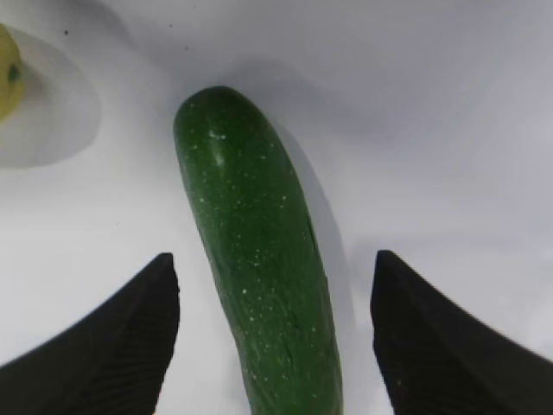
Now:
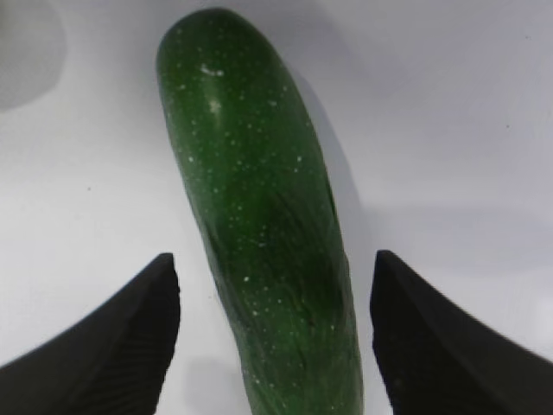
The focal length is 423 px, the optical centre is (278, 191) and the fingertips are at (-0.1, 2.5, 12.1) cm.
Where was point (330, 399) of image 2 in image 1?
[313, 388]
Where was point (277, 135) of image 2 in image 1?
[267, 180]
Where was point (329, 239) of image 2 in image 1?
[310, 260]
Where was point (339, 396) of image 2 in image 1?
[320, 386]
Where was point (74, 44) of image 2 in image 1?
[109, 112]
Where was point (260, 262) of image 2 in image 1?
[255, 277]
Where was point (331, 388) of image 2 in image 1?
[313, 379]
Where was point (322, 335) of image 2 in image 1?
[305, 336]
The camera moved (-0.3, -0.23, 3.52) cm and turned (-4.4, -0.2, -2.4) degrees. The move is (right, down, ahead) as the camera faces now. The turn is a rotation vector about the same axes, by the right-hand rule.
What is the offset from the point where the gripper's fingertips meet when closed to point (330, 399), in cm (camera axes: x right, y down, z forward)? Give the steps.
In image 1: (313, 388)
Lens distortion: small
With the camera's turn undone = (313, 388) rotated by (4.4, 0.2, 2.4) degrees = (306, 351)
Shift in y = 351 - 399 = -48 px
Pixels from centre = 351 - 191 = 160 px
Depth = (focal length * move down - pixels from centre * move ahead) / shift = (423 * (-0.23) - 160 * 3.52) / (-48) = (-97.29 - 563.2) / (-48) = -660.49 / (-48) = 13.8 cm
Right of the camera = (x - centre x) * depth / focal length = (330 - 278) * 13.8 / 423 = 1.7 cm
Down from the camera = (y - centre y) * depth / focal length = (399 - 191) * 13.8 / 423 = 6.8 cm
Offset = (right, down, depth) - fingertips = (1.7, 6.8, 13.8) - (-0.1, 2.5, 12.1) = (1.8, 4.3, 1.7) cm
Between the fingers? no
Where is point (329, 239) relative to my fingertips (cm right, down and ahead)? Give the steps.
In image 1: (310, 260)
Lens distortion: small
With the camera's turn undone = (310, 260) rotated by (4.4, 0.2, 2.4) degrees = (309, 228)
Shift in x = 309 - 329 = -20 px
Pixels from centre = 309 - 278 = 31 px
Depth = (focal length * move right - pixels from centre * move ahead) / shift = (423 * (-0.3) - 31 * 3.52) / (-20) = (-126.9 - 109.12) / (-20) = -236.02 / (-20) = 11.8 cm
Right of the camera = (x - centre x) * depth / focal length = (329 - 278) * 11.8 / 423 = 1.4 cm
Down from the camera = (y - centre y) * depth / focal length = (239 - 191) * 11.8 / 423 = 1.3 cm
Offset = (right, down, depth) - fingertips = (1.4, 1.3, 11.8) - (-0.1, 2.5, 12.1) = (1.5, -1.2, -0.3) cm
Between the fingers? maybe
